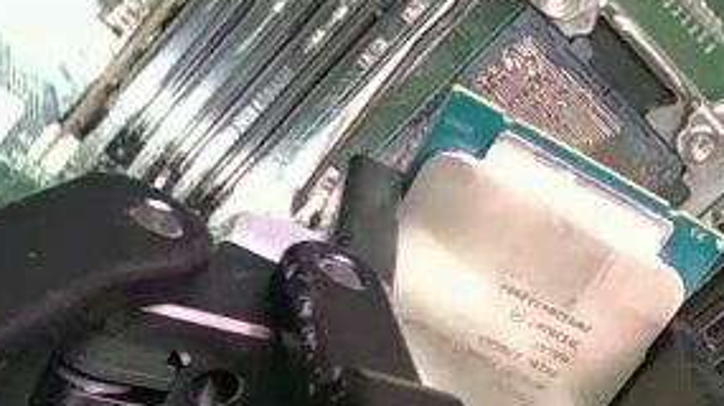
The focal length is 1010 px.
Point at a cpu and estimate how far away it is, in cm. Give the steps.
Pixel: (544, 290)
Edge pixels: (400, 226), (635, 367)
Size in the image = √((635 − 400)² + (367 − 226)²) = 274 px
Actual size ≈ 4.0 cm
Depth = focal length × actual size ÷ size in the image = 1010 × 4.0 ÷ 274 = 14.7 cm
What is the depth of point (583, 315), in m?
0.144
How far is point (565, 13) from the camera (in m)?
0.208
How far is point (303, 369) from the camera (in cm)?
9.8
